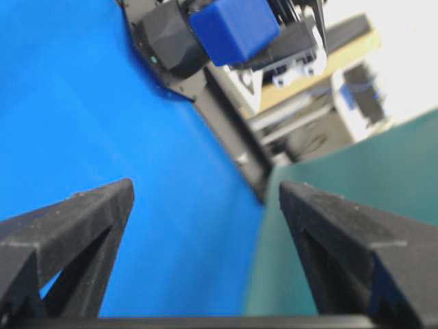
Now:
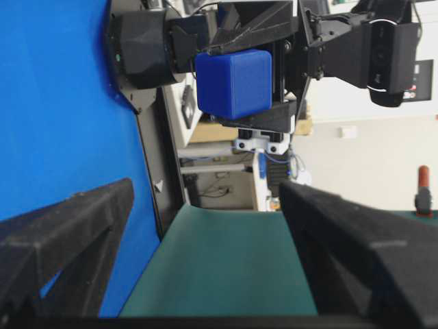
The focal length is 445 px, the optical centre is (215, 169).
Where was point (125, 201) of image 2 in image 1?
on the gripper
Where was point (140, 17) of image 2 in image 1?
[158, 13]
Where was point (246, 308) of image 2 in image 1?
hidden
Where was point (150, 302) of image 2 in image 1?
[275, 267]
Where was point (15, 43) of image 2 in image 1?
[57, 87]
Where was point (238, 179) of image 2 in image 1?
[329, 122]
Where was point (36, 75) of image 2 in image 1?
[88, 106]
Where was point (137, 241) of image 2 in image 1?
[243, 216]
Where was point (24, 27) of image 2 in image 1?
[59, 70]
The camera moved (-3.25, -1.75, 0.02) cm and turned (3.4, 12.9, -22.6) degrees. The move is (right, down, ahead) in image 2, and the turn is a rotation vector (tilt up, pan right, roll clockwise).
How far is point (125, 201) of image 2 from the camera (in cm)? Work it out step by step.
In image 1: it moves with the camera, so can't triangulate
Estimated depth ≈ 14.2 cm
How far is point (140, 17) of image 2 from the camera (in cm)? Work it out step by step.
In image 1: (158, 13)
Lens distortion: small
With the camera's turn undone = (158, 13) rotated by (-3.4, -12.9, 22.6) degrees = (119, 6)
Parallax in x = 119 - 140 = -21 px
Pixels from centre = 119 - 215 = -96 px
Depth = (focal length * move right - pixels from centre * move ahead) / parallax = (445 * (-3.25) - (-96) * 0.02) / (-21) = (-1446.25 - (-1.92)) / (-21) = -1444.33 / (-21) = 68.8 cm
